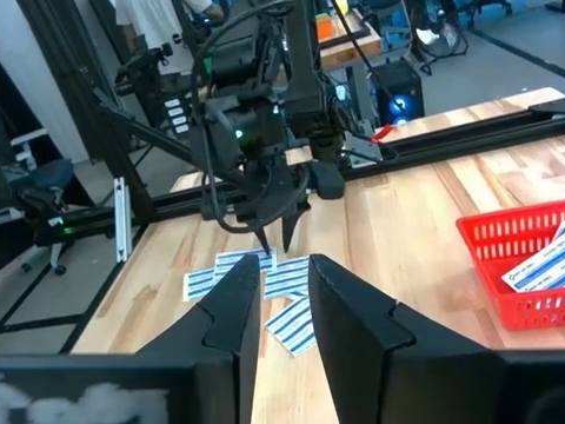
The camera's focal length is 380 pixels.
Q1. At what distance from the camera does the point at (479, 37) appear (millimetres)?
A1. 4133mm

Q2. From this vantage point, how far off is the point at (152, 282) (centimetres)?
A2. 57.1cm

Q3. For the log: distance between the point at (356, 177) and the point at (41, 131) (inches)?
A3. 114.2in

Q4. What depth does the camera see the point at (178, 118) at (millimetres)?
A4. 1905mm

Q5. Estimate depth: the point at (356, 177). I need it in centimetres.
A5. 65.4cm

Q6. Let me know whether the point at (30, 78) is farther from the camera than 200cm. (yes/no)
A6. Yes

